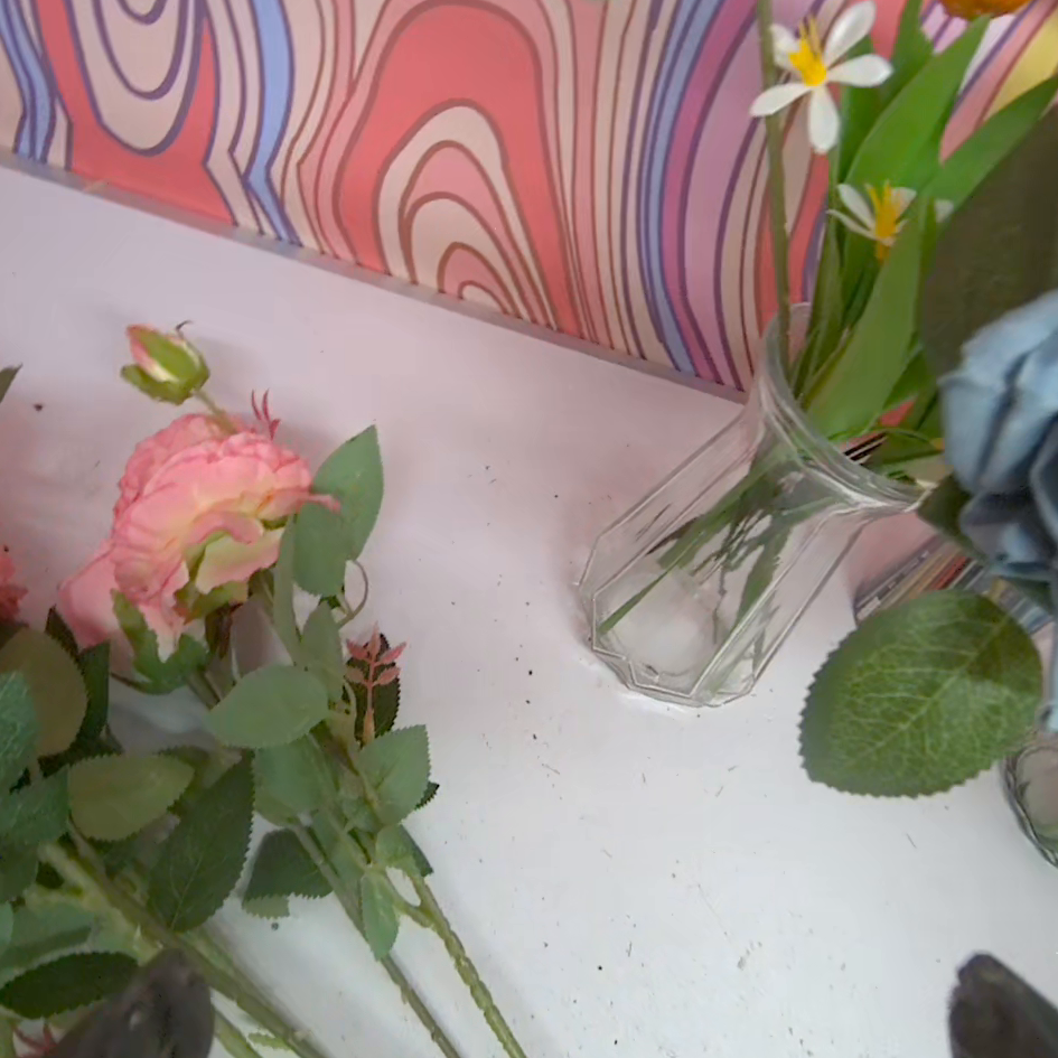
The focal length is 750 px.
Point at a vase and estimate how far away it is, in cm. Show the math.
Position in the image: (712, 564)
Opposite edges: (665, 479), (806, 606)
Size in the image = sqrt((806 - 665)**2 + (606 - 479)**2) = 190 px
True size ~ 8.2 cm
Distance from the camera = focal length * true size / size in the image = 750 * 8.2 / 190 = 32.4 cm
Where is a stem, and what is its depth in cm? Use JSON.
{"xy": [443, 928], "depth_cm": 30.0}
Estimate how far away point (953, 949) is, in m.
0.390
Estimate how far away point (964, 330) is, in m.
0.136
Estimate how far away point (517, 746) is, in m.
0.363
